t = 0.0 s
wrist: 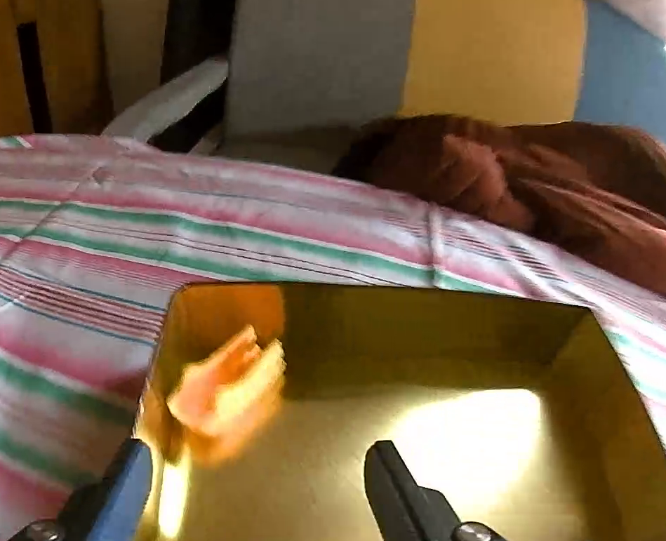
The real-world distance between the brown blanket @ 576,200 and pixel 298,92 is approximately 63.8 cm.
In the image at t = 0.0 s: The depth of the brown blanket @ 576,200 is 41.7 cm.
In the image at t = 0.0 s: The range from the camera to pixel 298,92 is 87.2 cm.
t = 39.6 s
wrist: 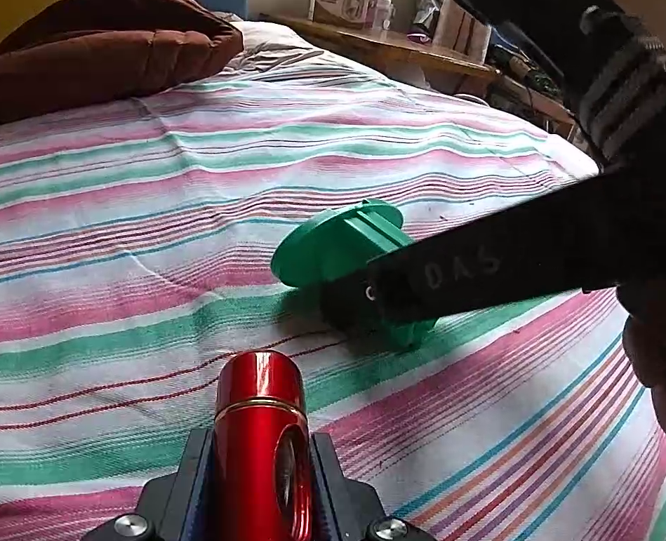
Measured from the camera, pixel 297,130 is 35.0 cm away.
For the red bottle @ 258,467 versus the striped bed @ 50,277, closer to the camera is the red bottle.
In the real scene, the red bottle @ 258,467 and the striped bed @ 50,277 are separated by 12.9 cm, point to point.
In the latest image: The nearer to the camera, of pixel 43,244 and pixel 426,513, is pixel 426,513.
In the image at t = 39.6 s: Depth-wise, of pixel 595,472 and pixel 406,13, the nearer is pixel 595,472.
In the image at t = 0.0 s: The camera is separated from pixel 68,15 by 85.7 cm.
